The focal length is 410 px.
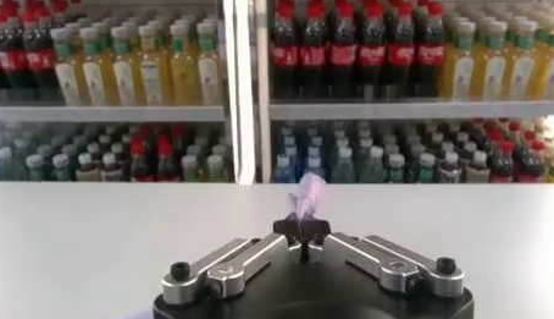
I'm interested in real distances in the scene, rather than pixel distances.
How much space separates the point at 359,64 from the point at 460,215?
61.5 centimetres

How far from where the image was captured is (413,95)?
39.23 inches

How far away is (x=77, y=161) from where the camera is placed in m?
1.165

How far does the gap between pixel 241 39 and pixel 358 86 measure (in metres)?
0.324

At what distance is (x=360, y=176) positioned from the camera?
1.066 m

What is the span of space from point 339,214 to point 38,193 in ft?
1.193

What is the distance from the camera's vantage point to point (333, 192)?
0.484m

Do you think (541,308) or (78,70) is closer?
(541,308)

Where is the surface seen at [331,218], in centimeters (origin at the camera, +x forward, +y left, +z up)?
(43.7, -5.9, -6.2)

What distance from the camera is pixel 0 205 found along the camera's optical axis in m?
0.478

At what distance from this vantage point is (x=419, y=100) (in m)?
0.982

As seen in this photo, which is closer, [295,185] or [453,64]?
[295,185]

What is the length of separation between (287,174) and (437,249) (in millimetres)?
699

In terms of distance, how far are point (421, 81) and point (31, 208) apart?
850 mm

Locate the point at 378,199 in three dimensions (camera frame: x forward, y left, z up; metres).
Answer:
(0.467, -0.118, -0.046)

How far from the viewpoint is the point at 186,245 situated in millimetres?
404

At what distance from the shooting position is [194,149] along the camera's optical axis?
3.758ft

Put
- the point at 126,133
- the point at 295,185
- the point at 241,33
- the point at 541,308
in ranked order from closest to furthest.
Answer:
the point at 541,308 < the point at 295,185 < the point at 241,33 < the point at 126,133

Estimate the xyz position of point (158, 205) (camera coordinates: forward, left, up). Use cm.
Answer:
(46.7, 13.5, -5.2)

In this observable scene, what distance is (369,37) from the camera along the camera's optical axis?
937 mm

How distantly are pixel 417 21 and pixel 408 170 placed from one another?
0.385m

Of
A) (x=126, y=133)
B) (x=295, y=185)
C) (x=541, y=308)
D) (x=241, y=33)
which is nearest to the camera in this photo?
(x=541, y=308)

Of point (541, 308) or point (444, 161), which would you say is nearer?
point (541, 308)
